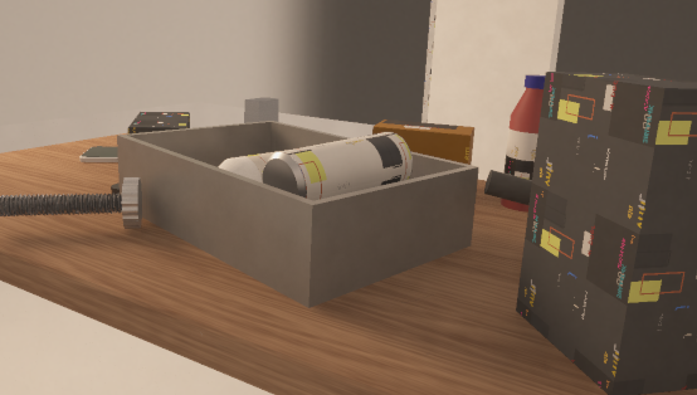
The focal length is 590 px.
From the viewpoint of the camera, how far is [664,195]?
0.996 ft

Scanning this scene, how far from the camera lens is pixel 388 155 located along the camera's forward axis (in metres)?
0.507

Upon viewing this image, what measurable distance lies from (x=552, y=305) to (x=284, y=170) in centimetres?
21.0

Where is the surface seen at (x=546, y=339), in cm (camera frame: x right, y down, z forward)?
(12.8, 9.2, 39.3)

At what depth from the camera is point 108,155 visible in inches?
31.44

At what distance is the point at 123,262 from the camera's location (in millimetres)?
474

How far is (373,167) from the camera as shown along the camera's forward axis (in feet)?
1.616

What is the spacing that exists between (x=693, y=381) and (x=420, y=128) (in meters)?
0.412

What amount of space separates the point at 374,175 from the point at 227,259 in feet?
0.457

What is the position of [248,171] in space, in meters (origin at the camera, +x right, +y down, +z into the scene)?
(-0.096, -0.025, 0.564)

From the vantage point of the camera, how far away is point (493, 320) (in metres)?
0.414

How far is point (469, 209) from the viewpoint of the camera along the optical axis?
53.8 centimetres

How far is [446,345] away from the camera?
378 mm

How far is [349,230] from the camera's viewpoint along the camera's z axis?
0.427 meters

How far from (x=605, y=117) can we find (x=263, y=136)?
46.4cm

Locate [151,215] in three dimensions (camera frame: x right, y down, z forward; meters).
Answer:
(-0.190, 0.017, 0.567)
